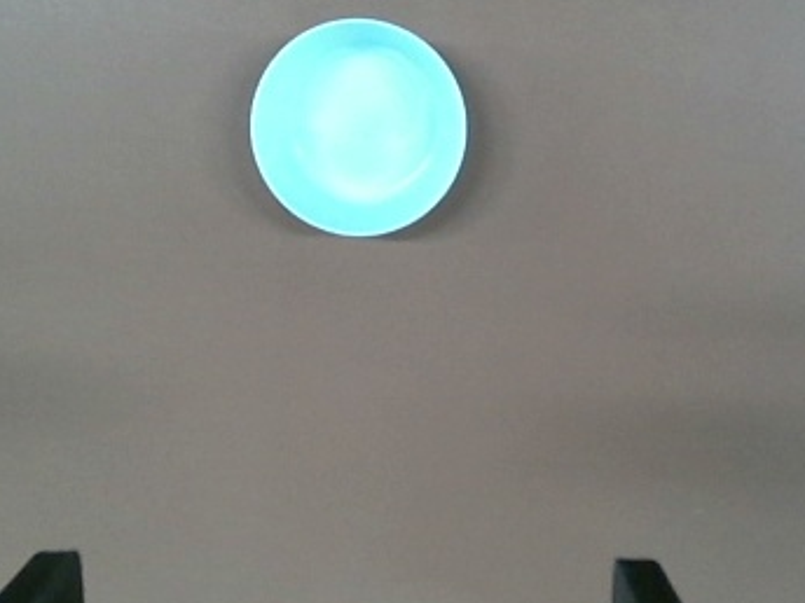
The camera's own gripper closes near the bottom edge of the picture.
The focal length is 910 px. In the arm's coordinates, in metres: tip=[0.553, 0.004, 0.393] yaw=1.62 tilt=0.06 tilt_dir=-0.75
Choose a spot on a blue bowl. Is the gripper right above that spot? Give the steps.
Blue bowl: at (361, 132)
Going straight down, the gripper lands at: (420, 243)
Gap right in the image ≈ -0.035 m
Gap up in the image ≈ 0.069 m
Image right, in the arm's axes = (cos(yaw), sin(yaw)) = (cos(1.62), sin(1.62)) = (-0.049, 0.999)
Image up, in the arm's axes = (-sin(yaw), cos(yaw)) = (-0.999, -0.049)
Move = gap right * image right + gap up * image up = -0.035 * (-0.049, 0.999) + 0.069 * (-0.999, -0.049) = (-0.067, -0.038) m
Goal = tip + move = (0.553, 0.004) + (-0.067, -0.038) = (0.486, -0.034) m
Length of the move = sqrt((-0.067)^2 + (-0.038)^2) = 0.077 m
Lined up (within 0.02 m)? 0.077 >= 0.02, so no
